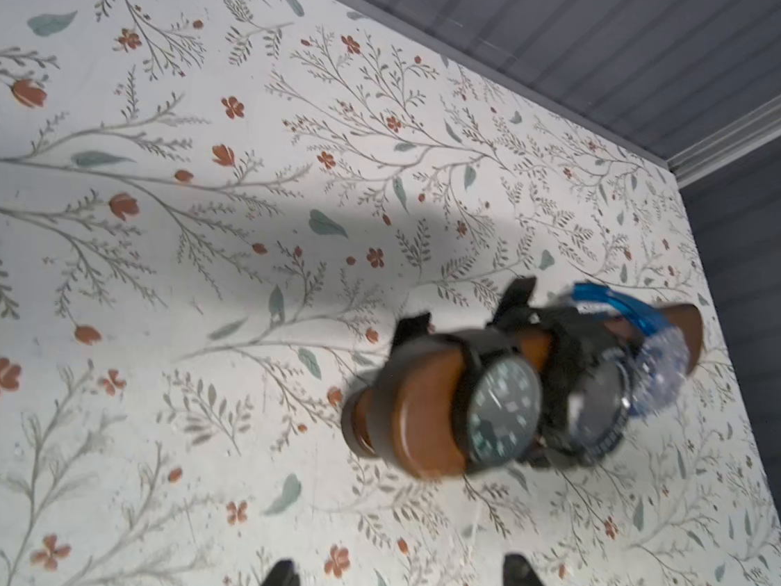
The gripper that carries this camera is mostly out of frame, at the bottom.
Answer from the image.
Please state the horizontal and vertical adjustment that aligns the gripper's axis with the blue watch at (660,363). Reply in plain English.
Go 0.129 m right and 0.031 m down.
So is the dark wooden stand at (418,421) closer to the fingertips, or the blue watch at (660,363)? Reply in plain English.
The dark wooden stand — that one's closer.
